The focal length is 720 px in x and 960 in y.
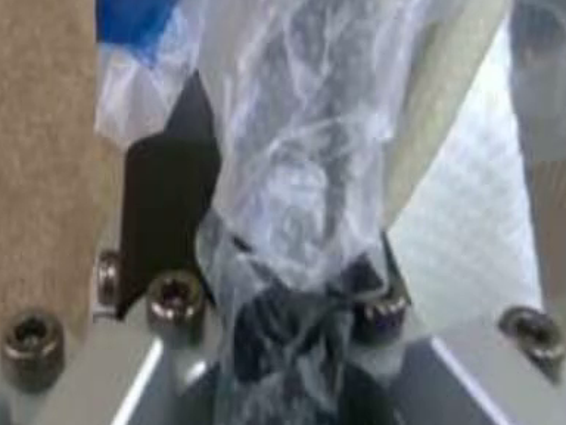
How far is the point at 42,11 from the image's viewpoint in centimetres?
65.5

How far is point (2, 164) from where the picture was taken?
22.76 inches

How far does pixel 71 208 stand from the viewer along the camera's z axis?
58.8 cm

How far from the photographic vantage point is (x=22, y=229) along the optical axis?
1.848ft

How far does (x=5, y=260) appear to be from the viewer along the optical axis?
21.54 inches
